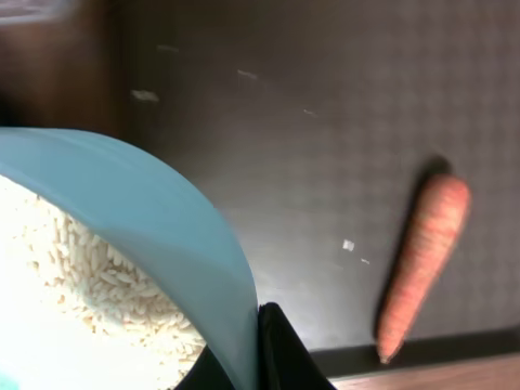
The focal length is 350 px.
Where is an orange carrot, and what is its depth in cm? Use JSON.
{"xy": [441, 209], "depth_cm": 20.2}
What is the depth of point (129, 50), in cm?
19.8
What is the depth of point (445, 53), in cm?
21.4
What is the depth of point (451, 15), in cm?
21.0
